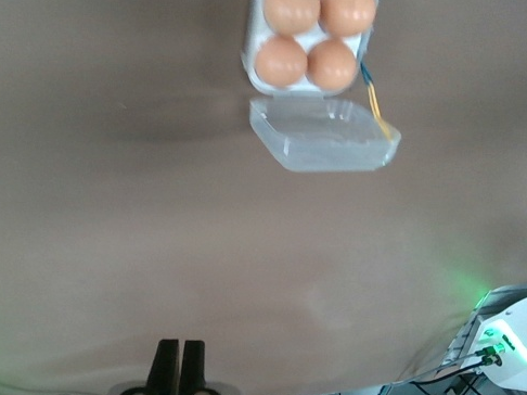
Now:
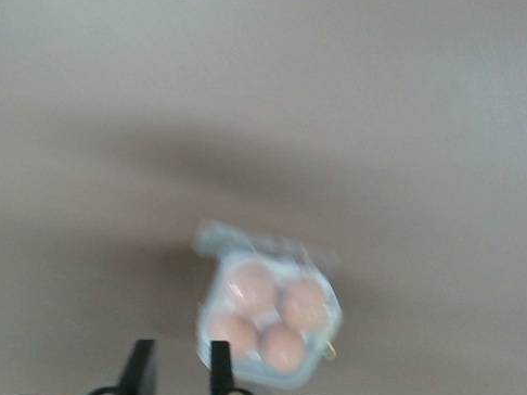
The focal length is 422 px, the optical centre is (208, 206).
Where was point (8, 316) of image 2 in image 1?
[56, 110]
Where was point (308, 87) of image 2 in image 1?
out of view
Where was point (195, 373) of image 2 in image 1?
[248, 128]
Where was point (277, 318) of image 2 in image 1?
[321, 34]
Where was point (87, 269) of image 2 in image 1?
[118, 38]
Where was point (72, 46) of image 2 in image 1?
out of view
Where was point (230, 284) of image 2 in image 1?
[269, 5]
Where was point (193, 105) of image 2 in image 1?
out of view
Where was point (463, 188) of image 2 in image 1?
out of view
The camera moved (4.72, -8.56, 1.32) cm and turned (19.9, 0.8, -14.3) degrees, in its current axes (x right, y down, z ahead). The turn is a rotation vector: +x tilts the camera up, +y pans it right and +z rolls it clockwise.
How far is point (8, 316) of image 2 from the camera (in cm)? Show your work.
In image 1: (56, 110)
Lens distortion: small
Without the rotation = (56, 110) rotated by (-19.9, -0.8, 14.3) degrees = (64, 222)
Parallax in y = 222 - 316 = -94 px
Pixels from centre = 222 - 206 = 16 px
Depth = (focal length * move down - pixels from centre * move ahead) / parallax = (422 * (-8.56) - 16 * 1.32) / (-94) = (-3612.32 - 21.12) / (-94) = -3633.44 / (-94) = 38.7 cm
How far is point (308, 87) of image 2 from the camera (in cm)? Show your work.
In image 1: out of view, so can't triangulate
Depth: about 33.6 cm
